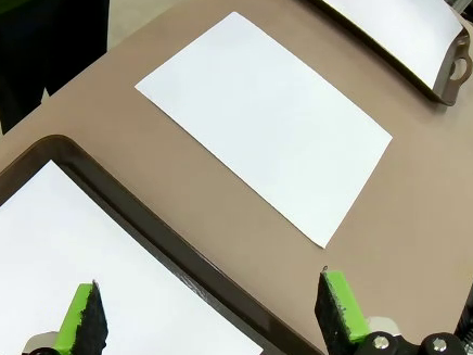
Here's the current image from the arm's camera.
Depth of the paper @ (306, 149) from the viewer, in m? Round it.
Approx. 0.48 m
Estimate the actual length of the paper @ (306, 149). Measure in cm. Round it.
Approx. 30 cm
